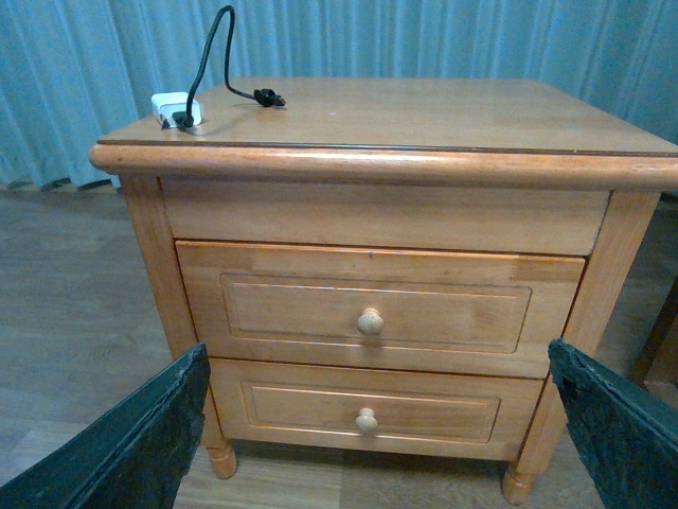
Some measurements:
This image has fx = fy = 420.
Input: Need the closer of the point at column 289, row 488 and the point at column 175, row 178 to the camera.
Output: point at column 175, row 178
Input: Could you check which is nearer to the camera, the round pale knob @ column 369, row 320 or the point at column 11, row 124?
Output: round pale knob @ column 369, row 320
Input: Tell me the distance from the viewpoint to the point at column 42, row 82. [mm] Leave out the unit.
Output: 1263
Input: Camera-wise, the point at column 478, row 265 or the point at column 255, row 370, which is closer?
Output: point at column 478, row 265
